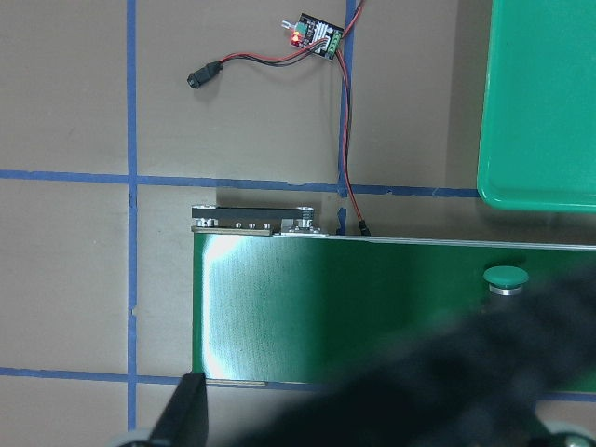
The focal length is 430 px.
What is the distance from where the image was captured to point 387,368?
17.6cm

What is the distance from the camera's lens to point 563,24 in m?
0.468

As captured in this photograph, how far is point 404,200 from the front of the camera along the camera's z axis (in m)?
0.493

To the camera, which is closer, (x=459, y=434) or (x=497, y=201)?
(x=459, y=434)

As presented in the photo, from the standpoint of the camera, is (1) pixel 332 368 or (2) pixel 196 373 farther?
(1) pixel 332 368

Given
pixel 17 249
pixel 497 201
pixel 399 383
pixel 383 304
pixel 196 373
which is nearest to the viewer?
pixel 196 373

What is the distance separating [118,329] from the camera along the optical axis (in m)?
0.515

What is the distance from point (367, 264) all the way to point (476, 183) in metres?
0.169

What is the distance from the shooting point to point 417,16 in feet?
1.542

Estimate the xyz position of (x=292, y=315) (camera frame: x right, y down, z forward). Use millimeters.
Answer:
(-8, 91, 436)

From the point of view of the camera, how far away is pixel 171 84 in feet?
1.580

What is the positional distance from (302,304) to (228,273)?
0.264 feet

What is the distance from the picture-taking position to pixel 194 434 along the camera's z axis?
0.128m

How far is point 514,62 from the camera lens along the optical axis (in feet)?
1.553

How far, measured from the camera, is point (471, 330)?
0.204 metres

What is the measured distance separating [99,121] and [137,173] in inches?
2.81

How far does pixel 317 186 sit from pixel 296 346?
17.7 centimetres

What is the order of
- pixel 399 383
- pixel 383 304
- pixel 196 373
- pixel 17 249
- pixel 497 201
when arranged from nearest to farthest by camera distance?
pixel 196 373 → pixel 399 383 → pixel 383 304 → pixel 497 201 → pixel 17 249

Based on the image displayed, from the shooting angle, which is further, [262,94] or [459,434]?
[262,94]

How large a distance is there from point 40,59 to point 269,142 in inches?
10.69

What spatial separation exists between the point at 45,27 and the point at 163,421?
511 mm

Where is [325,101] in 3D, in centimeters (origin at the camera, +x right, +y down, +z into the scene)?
(2.8, -13.8, 48.2)

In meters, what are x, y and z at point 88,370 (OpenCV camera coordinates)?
(-0.257, 0.176, 0.522)
